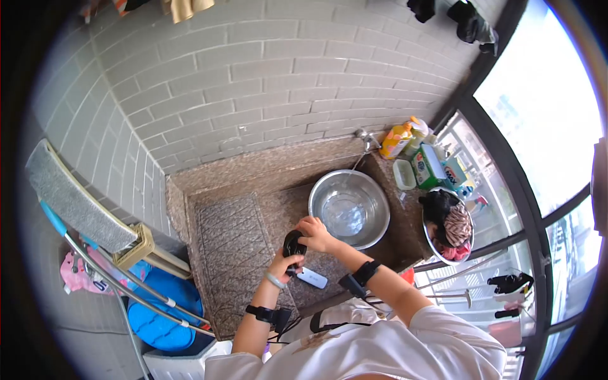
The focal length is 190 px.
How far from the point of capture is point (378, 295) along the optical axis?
0.375 metres

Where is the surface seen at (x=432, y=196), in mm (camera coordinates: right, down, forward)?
(473, 38, 653)

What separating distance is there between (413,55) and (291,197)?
799 mm

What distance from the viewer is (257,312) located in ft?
1.195

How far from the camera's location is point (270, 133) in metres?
0.592

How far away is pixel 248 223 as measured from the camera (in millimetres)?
749

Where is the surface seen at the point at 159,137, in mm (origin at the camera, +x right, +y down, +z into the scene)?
(-417, -137, 402)

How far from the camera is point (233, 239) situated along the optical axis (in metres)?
0.690

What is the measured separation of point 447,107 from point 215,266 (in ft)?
4.036

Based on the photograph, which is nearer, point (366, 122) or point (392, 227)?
point (366, 122)

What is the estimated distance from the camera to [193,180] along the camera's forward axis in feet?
2.005

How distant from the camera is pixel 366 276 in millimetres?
398

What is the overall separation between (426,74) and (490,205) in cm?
67.5

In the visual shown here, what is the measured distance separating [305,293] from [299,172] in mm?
531

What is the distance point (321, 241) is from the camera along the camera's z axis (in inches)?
18.16

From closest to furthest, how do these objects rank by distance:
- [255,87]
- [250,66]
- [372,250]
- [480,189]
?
[250,66], [255,87], [480,189], [372,250]

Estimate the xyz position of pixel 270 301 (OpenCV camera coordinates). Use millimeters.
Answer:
(-99, 279, 405)

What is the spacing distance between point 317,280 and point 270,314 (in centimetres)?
40.2

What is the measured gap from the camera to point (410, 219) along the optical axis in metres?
0.756

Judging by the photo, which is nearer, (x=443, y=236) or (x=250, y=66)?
(x=250, y=66)

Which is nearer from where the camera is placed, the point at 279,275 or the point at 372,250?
the point at 279,275

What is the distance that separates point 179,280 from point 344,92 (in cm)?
92.6

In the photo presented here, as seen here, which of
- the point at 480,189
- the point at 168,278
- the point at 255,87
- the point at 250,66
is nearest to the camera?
the point at 250,66
